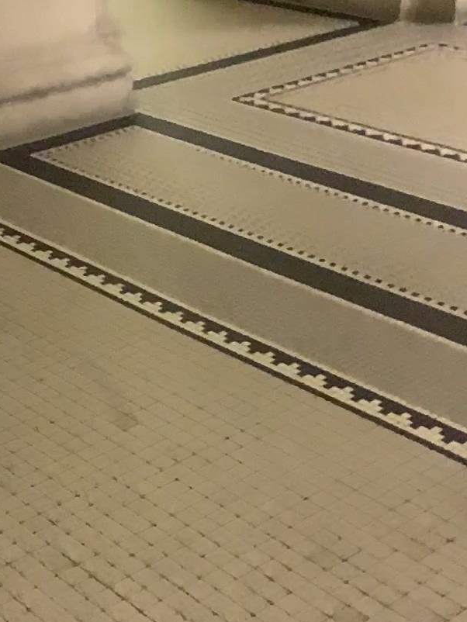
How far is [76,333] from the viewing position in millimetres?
2972

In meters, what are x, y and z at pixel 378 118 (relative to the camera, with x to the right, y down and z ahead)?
(0.52, -0.69, 4.51)

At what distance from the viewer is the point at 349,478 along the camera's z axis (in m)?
2.39

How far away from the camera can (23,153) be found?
423 cm

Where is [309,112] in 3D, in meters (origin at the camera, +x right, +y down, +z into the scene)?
(0.27, -0.73, 4.59)

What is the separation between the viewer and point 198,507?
2296mm

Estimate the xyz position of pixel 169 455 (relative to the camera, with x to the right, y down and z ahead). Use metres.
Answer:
(-0.13, 0.29, 2.46)

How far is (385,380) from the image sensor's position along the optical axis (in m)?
2.74

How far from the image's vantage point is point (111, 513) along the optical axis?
2.27 m

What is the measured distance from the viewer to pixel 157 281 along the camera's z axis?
3262 millimetres

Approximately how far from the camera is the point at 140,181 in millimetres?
3955

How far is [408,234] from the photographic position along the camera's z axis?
352 centimetres
